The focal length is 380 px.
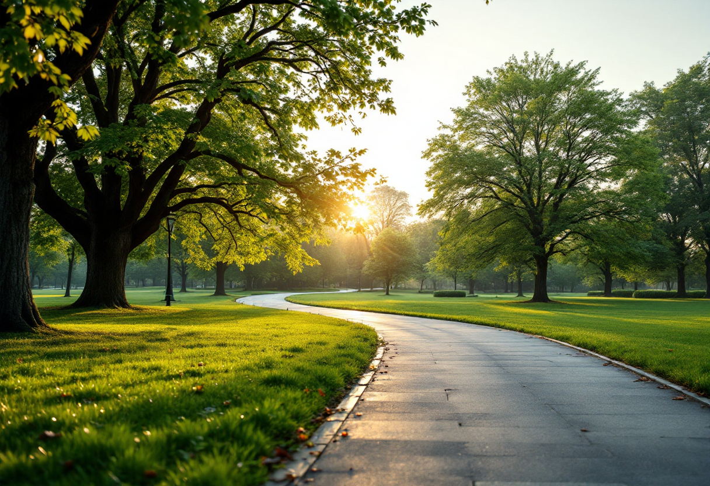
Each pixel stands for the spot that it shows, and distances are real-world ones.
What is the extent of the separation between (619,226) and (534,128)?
32.9ft

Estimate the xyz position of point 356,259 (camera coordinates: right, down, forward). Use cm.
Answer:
(29, 334, 7650)

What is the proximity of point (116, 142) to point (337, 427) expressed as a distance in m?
10.6

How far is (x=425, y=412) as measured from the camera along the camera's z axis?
14.6 ft

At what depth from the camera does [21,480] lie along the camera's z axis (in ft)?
7.98

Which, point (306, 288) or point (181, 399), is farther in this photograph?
point (306, 288)

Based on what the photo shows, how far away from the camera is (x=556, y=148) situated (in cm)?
2939

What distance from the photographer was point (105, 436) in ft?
9.70

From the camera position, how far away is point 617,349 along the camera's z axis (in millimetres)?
8219

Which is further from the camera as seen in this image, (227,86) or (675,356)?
(227,86)

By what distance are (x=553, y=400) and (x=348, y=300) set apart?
2897cm

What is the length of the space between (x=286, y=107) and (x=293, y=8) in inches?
130

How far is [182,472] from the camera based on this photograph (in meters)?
2.56

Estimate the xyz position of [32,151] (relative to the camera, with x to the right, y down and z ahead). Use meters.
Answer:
(-7.38, -2.09, 8.73)

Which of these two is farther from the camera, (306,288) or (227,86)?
(306,288)

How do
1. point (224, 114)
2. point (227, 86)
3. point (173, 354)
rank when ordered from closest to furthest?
1. point (173, 354)
2. point (227, 86)
3. point (224, 114)

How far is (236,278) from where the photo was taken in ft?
224

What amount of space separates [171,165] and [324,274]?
62.4m

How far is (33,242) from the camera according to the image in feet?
76.7

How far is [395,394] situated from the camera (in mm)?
5230

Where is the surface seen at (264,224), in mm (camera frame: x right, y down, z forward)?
(-5487, -1112, 23062)

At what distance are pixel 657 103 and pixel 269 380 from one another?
53.7 metres

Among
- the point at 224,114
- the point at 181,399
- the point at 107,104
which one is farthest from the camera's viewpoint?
the point at 224,114
